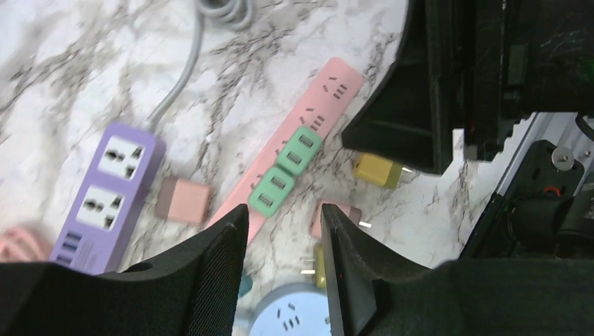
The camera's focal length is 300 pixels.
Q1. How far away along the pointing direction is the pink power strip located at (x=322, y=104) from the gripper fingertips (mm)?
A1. 172 mm

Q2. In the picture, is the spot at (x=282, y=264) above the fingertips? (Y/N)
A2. N

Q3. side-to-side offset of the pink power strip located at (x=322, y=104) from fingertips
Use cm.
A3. Right: 3.2 cm

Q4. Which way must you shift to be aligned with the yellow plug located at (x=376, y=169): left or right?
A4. Right

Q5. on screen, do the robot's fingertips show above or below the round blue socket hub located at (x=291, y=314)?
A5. Above

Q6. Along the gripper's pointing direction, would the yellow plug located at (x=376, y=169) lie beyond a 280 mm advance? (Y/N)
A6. N

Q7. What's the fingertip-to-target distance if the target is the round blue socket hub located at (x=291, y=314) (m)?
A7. 0.188 m

